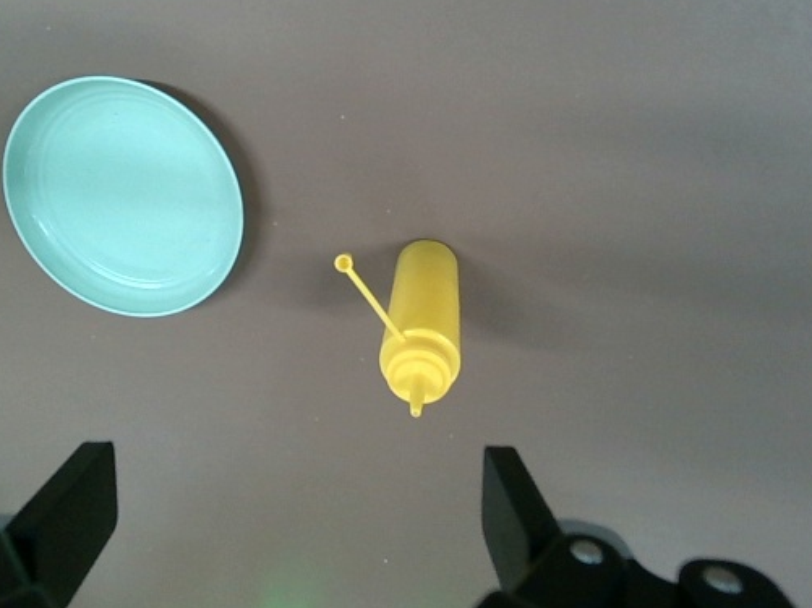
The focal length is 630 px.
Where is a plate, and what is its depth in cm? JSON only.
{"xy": [120, 187], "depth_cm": 50.4}
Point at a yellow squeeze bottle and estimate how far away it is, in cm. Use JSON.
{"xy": [418, 359], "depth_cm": 35.9}
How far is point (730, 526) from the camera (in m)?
0.54
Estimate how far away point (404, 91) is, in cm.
44.6
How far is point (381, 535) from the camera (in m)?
0.61
